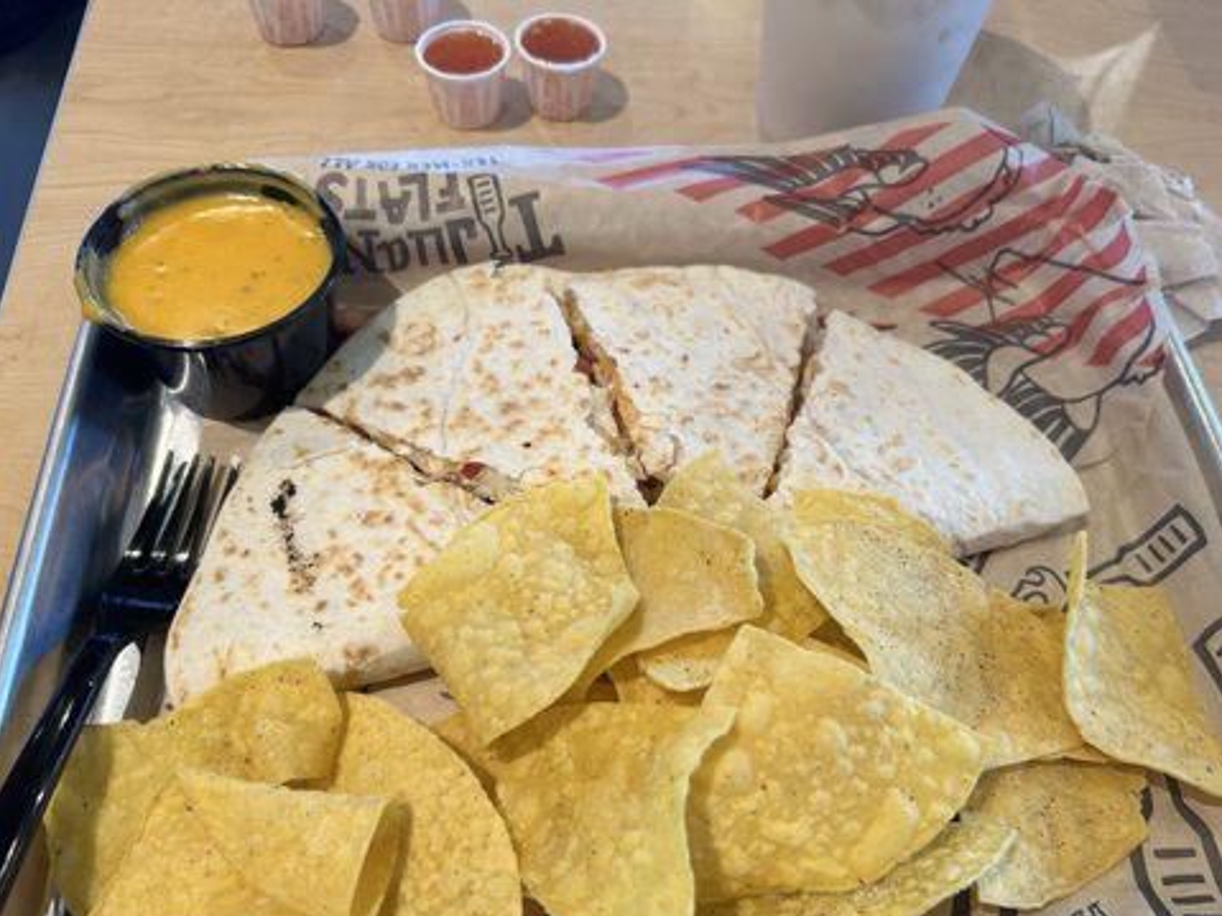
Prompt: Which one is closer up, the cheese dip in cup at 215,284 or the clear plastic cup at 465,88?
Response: The cheese dip in cup.

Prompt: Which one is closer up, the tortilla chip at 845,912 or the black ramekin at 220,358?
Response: The tortilla chip.

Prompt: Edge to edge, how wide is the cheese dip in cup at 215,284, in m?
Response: 0.076 meters.

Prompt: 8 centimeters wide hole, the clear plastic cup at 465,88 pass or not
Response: Yep.

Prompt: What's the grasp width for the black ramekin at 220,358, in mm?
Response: 74 millimeters.

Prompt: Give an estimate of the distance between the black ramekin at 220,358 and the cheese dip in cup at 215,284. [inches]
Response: 1.0 inches.

